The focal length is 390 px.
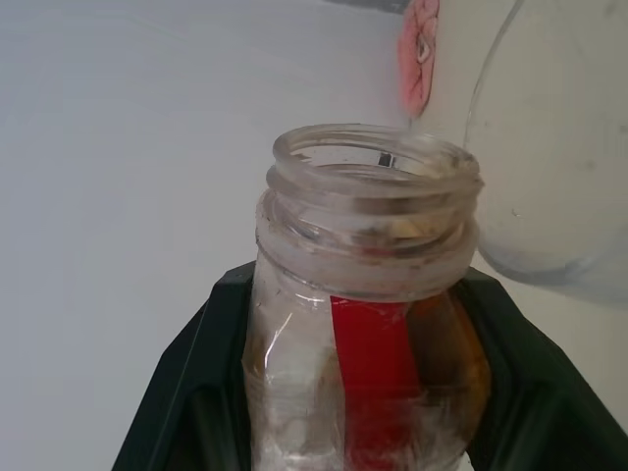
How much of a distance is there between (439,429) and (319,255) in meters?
0.035

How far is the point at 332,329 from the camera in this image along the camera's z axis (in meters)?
0.063

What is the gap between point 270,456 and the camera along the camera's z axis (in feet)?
0.220

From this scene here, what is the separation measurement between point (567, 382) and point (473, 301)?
18mm

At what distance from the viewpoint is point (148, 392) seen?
6.1cm

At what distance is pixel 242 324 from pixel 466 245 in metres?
0.044

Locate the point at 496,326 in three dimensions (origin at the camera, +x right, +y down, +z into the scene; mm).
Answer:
(31, 15, 65)

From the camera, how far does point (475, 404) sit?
0.063 meters

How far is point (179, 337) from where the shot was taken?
6.9 centimetres

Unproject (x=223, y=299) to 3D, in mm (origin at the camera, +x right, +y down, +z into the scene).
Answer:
(-17, 12, 71)

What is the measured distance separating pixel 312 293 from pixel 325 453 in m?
0.027

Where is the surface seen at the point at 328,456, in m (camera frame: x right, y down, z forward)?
(0.002, 0.037, 0.064)

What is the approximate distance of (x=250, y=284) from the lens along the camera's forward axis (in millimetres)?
75

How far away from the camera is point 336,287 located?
6.4 cm

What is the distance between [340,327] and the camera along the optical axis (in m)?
0.063

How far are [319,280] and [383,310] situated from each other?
12mm

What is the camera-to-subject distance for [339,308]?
6.4 centimetres
